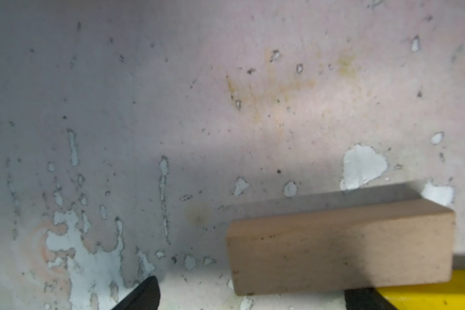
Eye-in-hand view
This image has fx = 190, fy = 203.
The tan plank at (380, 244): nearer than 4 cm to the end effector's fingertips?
No
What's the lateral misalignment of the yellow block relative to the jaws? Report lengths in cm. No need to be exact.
right 8
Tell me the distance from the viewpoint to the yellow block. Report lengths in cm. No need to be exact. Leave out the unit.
8
